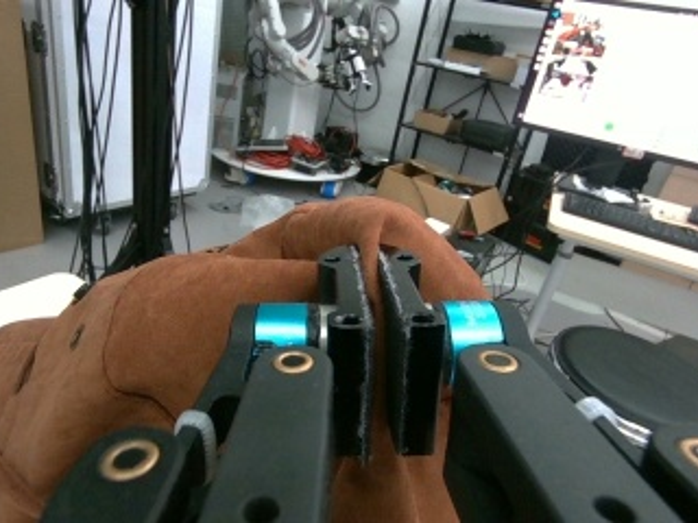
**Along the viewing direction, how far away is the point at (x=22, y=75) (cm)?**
Approx. 148.9 cm.

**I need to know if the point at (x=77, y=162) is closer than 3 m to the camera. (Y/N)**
Y.

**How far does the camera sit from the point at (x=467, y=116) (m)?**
Approx. 3.055 m.

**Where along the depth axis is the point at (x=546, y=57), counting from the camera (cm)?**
Approx. 138.8 cm.

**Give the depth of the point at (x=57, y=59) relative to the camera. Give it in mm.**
Approx. 1508 mm.

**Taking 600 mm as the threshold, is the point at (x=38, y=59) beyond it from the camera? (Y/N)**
Y.

